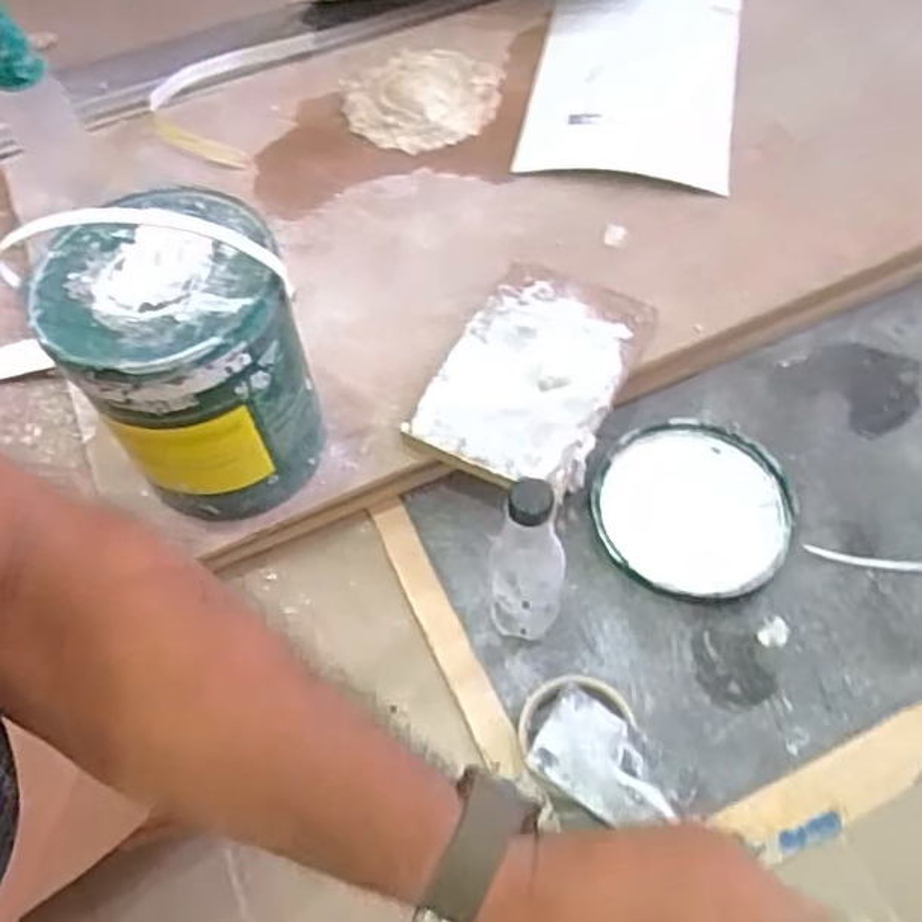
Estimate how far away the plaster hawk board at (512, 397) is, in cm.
75.6
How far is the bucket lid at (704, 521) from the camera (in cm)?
74.2
